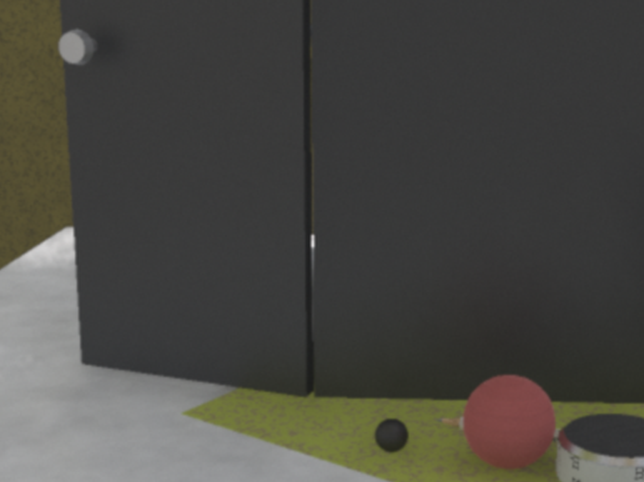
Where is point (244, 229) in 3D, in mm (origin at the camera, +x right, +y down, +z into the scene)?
(-62, -9, 949)

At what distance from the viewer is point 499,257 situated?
924 mm

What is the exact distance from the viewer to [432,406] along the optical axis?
94.6 cm

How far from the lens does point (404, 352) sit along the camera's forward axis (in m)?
0.95

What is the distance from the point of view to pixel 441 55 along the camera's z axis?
2.917ft

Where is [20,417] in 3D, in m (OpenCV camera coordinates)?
(-0.236, 0.139, 0.942)

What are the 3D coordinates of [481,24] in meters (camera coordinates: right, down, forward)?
(0.121, -0.166, 0.880)

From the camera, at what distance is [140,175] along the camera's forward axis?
978 millimetres

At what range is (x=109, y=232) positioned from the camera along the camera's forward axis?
1004 millimetres

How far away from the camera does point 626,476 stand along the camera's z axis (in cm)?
76.0

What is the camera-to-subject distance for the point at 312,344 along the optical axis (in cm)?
96.3

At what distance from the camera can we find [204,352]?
39.08 inches
